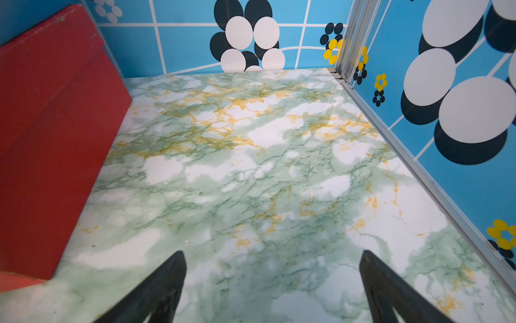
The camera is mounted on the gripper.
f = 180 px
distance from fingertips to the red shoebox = 9.0 in
